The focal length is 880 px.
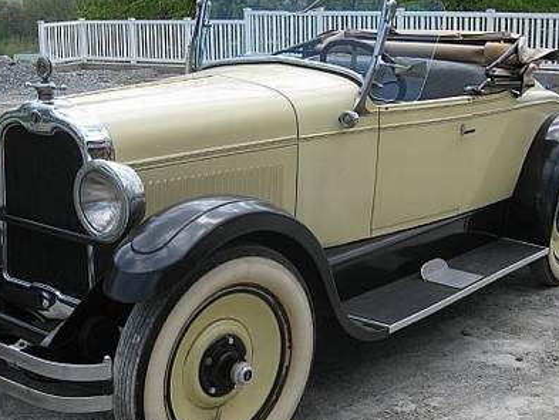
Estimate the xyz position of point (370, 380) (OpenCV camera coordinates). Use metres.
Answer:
(0.40, 0.75, 3.92)

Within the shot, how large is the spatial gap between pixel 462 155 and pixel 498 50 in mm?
810

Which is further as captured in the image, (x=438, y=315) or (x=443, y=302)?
(x=438, y=315)

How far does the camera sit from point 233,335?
3.13m

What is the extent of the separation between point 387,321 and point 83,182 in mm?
1411

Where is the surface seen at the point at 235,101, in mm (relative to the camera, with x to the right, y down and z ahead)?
(-183, -449, 3662)

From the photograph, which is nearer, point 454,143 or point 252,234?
point 252,234

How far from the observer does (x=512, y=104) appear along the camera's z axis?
4958 mm

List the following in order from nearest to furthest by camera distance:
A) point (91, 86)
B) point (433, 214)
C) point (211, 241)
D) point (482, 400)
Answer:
point (211, 241) → point (482, 400) → point (433, 214) → point (91, 86)

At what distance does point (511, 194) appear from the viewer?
514 centimetres

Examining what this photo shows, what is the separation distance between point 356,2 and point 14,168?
194 cm

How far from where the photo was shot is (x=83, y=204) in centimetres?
310

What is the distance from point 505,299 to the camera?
507 cm

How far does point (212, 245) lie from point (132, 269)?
0.28 meters

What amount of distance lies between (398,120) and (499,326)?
4.22ft

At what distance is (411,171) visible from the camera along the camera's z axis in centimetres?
426

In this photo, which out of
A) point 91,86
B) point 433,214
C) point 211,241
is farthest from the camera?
point 91,86

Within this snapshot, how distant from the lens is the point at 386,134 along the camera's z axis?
13.4 feet

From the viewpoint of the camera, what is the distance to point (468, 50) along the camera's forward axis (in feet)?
16.6

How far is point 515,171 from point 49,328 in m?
2.89

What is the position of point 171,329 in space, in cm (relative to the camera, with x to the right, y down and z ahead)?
(-35, 38, 283)

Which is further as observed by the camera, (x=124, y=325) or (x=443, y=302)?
(x=443, y=302)

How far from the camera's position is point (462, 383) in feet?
12.9
